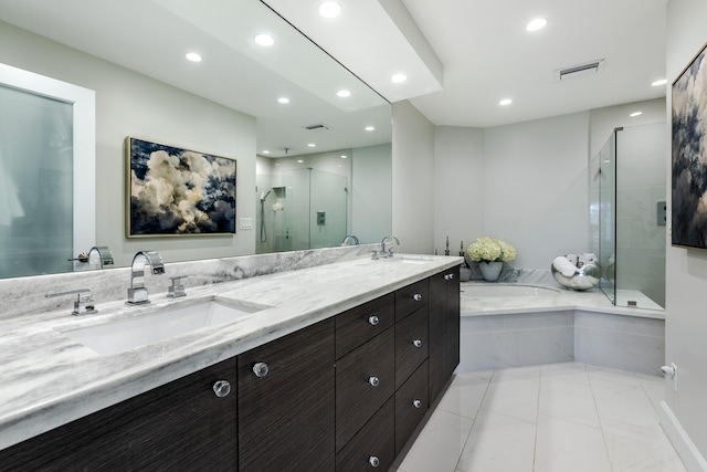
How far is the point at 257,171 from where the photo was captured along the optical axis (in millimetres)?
1619

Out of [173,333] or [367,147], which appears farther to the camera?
[367,147]

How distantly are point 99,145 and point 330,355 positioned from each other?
3.34 feet

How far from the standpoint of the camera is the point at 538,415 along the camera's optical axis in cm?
197

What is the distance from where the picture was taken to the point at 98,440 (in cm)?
50

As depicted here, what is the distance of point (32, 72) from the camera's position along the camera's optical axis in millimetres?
922

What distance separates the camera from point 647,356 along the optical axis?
2.47 meters

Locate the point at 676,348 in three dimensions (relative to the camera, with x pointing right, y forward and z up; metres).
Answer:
(1.65, 1.65, -0.58)

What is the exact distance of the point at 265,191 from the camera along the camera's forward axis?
1.67 metres

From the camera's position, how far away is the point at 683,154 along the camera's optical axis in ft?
4.85

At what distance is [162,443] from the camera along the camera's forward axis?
58 centimetres

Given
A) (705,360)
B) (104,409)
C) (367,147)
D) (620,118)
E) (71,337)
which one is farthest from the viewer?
(620,118)

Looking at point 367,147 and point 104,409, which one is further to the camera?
point 367,147

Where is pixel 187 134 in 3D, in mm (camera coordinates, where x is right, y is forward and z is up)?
(-654, 1269, 400)

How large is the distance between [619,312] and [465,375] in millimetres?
1329

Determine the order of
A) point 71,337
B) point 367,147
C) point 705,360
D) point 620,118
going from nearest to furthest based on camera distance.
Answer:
point 71,337
point 705,360
point 367,147
point 620,118

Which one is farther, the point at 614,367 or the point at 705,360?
the point at 614,367

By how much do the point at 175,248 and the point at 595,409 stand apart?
2.57 metres

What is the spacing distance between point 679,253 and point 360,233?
186 cm

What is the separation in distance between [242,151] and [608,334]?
3068mm

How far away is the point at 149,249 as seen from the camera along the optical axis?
3.87ft

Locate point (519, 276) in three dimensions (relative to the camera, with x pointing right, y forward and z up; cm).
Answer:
(194, 377, -48)

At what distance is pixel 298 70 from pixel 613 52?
2.23 m
